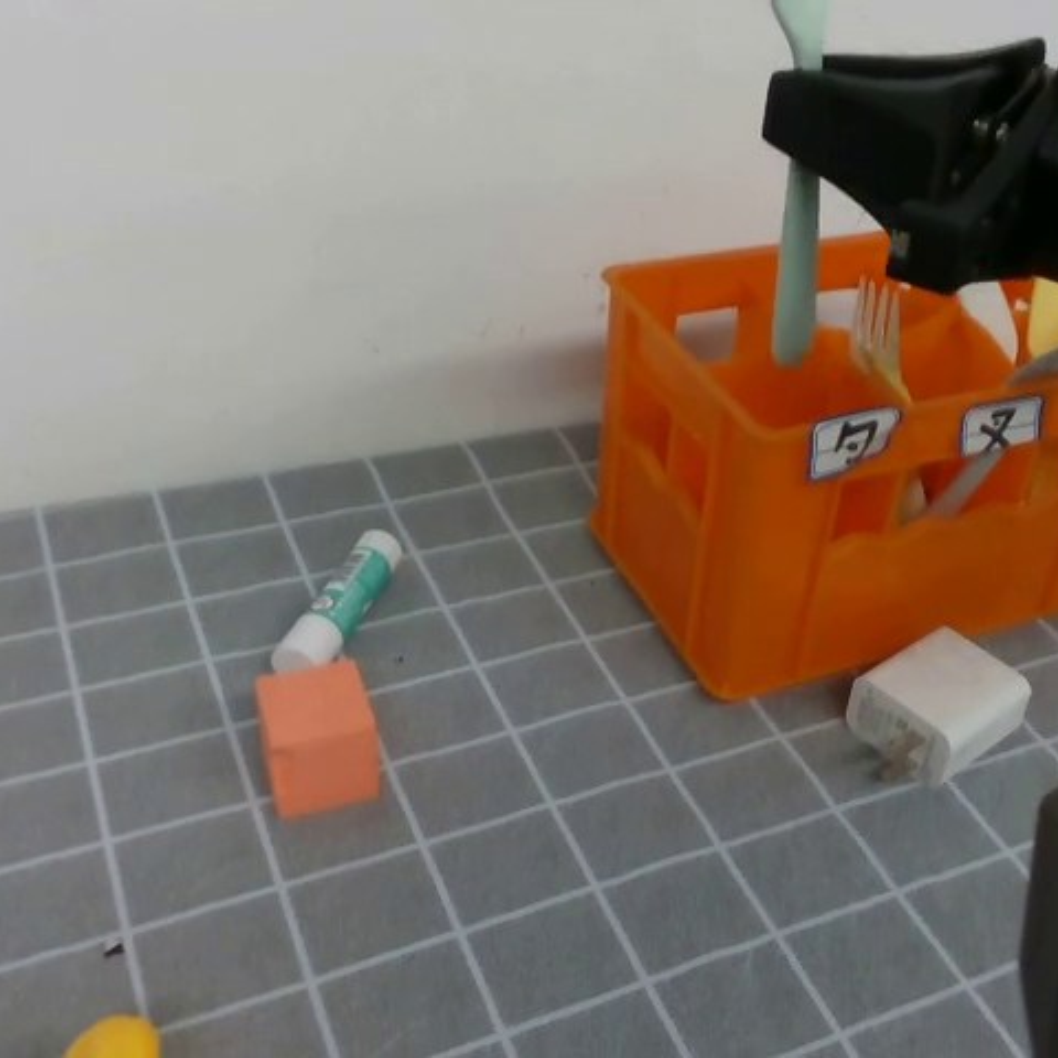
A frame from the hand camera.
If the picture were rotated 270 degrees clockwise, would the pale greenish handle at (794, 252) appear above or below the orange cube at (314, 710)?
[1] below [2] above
2
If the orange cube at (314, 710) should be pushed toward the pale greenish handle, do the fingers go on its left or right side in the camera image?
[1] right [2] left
2
